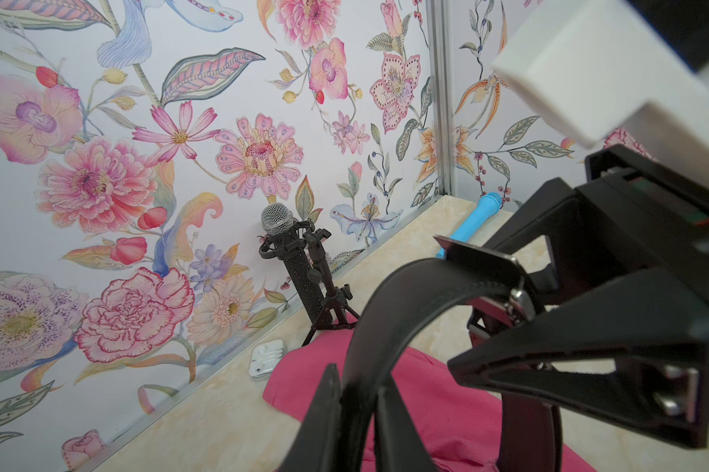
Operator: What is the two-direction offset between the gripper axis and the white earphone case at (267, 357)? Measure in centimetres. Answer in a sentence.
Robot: To center the white earphone case at (267, 357) on the tool axis, the gripper moves 15.3 centimetres left and 30.7 centimetres down.
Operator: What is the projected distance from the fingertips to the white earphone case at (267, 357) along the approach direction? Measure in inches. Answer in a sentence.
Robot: Measured along the approach axis, the fingertips are short of the white earphone case at (267, 357) by 10.0 inches.
